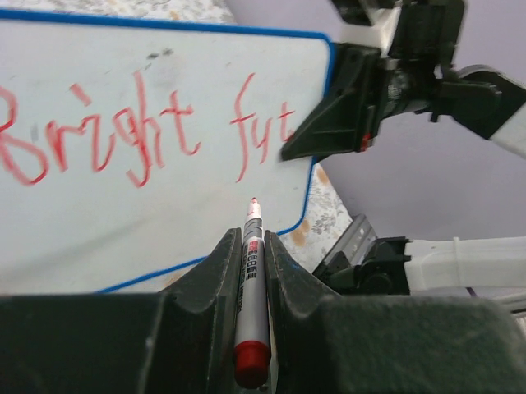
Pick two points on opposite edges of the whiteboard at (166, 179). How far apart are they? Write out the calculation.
Actual size ~ 22.2 cm
Opposite edges: (166, 21), (166, 269)
Size in pixels = 269 - 21 = 248 px
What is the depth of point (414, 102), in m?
0.34
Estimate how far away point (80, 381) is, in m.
0.03
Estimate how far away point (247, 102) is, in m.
0.29
